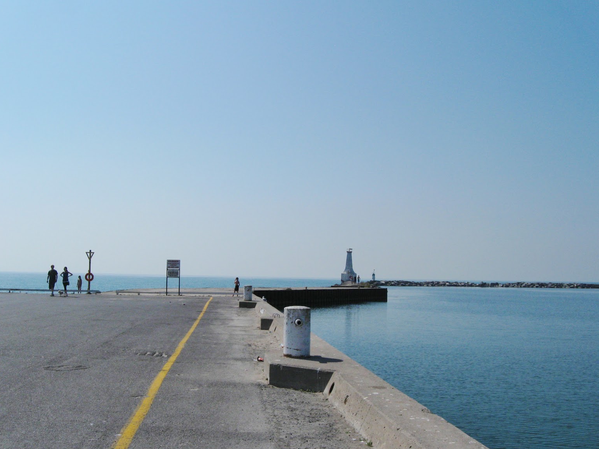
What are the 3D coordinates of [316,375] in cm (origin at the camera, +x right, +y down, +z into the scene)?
(25, 223, 766)

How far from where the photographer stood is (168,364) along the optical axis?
31.1ft

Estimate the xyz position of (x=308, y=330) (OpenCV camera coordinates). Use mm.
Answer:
(145, 1725, 8419)

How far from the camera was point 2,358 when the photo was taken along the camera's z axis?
9.26 meters

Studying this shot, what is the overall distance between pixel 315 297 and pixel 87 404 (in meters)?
61.5

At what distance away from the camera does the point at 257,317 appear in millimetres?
19784

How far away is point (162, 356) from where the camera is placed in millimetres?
10342

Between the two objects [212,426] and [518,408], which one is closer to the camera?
[212,426]

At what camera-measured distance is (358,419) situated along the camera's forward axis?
5.93 metres

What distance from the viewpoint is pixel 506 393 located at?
18.5 meters

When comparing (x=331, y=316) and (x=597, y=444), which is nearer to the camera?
(x=597, y=444)

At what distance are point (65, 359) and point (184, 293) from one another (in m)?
34.5

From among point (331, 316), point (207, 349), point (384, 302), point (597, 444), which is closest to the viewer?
point (207, 349)

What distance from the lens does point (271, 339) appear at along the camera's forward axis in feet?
45.0

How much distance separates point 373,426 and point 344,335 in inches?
1188

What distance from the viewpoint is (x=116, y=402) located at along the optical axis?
658 cm

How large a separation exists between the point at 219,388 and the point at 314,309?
54572 mm

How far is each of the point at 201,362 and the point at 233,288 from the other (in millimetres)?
44591

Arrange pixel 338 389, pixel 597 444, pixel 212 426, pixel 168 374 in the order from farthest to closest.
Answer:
pixel 597 444
pixel 168 374
pixel 338 389
pixel 212 426

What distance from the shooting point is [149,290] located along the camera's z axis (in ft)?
151

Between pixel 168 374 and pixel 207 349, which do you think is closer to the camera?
pixel 168 374

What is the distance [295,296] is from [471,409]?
47839mm

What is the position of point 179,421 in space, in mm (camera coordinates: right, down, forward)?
(-1357, 2232, 5904)
